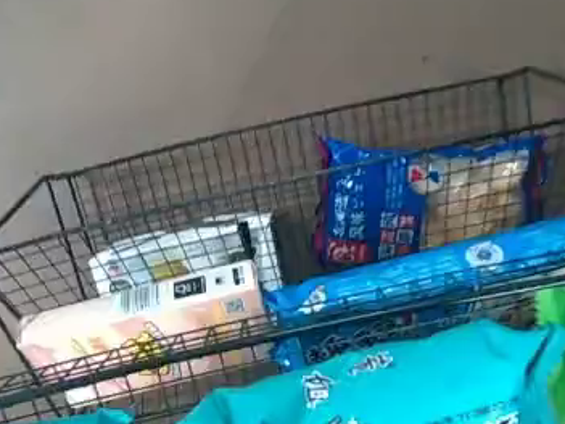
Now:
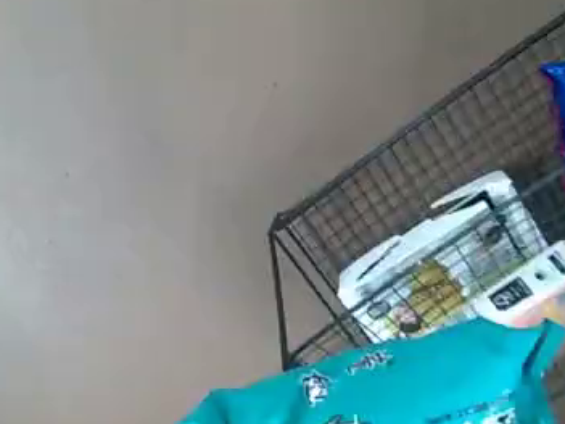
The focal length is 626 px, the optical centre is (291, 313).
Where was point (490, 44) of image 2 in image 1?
[298, 106]
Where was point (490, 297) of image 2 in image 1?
[174, 284]
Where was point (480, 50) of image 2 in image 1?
[289, 107]
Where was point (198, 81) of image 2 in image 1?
[40, 25]
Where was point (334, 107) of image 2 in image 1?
[152, 100]
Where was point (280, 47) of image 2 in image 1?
[124, 29]
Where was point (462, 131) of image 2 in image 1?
[253, 167]
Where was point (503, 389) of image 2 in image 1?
moved
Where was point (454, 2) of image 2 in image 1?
[281, 59]
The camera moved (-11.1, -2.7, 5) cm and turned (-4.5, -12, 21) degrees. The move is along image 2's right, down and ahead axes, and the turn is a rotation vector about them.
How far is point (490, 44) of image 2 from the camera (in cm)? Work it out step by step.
Match in image 1: (298, 106)
Lens distortion: small
Without the rotation = (298, 106) rotated by (4.5, 12, -21) degrees = (342, 36)
Shift in x = 342 - 490 = -148 px
Pixels from centre = 342 - 291 = 51 px
Depth = (focal length * move right - pixels from centre * move ahead) / shift = (626 * (-11.1) - 51 * 5) / (-148) = (-6948.6 - 255) / (-148) = -7203.6 / (-148) = 48.7 cm
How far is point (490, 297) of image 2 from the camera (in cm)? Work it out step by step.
Match in image 1: (174, 284)
Lens distortion: small
Without the rotation = (174, 284) rotated by (4.5, 12, -21) degrees = (292, 256)
Shift in x = 292 - 490 = -198 px
Pixels from centre = 292 - 291 = 1 px
Depth = (focal length * move right - pixels from centre * move ahead) / shift = (626 * (-11.1) - 1 * 5) / (-198) = (-6948.6 - 5) / (-198) = -6953.6 / (-198) = 35.1 cm
